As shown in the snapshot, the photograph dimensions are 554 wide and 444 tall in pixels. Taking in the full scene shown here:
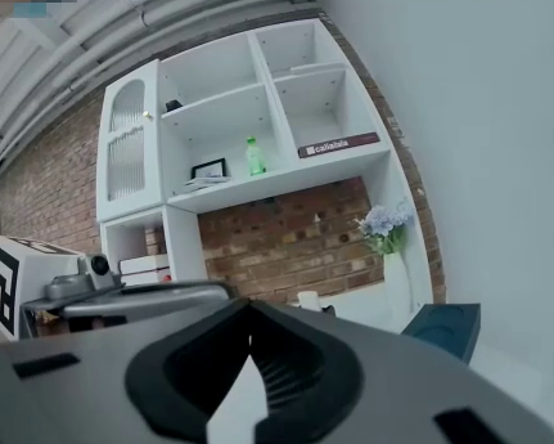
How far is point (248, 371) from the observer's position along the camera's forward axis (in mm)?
454

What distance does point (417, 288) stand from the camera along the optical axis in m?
0.53

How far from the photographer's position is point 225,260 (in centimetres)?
81.8

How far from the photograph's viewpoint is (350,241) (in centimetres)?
80.4

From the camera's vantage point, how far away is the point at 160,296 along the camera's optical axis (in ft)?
0.31

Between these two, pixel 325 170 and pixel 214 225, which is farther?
pixel 214 225

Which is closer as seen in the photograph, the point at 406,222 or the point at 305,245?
the point at 406,222

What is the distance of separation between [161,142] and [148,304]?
0.64 metres

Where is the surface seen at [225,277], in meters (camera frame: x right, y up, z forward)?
(-0.219, -0.243, 0.812)

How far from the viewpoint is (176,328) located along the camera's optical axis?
69mm

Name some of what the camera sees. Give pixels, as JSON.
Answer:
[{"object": "dark blue box", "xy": [446, 330]}]

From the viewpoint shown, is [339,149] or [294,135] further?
[294,135]

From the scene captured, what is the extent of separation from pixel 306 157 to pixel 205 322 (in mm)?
510

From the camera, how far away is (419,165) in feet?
2.58

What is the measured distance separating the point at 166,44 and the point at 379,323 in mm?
2027

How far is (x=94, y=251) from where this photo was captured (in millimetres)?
850

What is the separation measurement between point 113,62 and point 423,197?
6.917 ft

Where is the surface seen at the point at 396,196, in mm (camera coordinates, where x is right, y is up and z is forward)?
(365, 73, 550)
